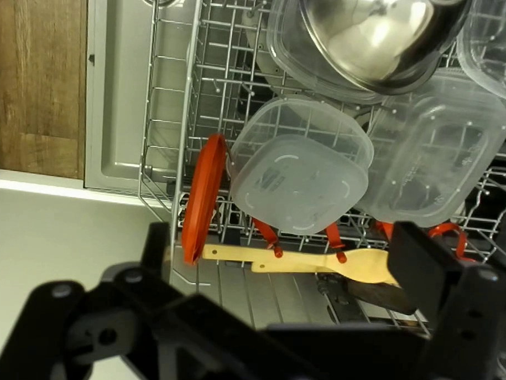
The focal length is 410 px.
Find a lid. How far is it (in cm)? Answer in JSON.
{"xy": [204, 200], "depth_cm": 46.1}
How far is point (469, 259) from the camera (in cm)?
64.6
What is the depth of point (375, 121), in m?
0.487
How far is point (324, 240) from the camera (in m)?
0.609
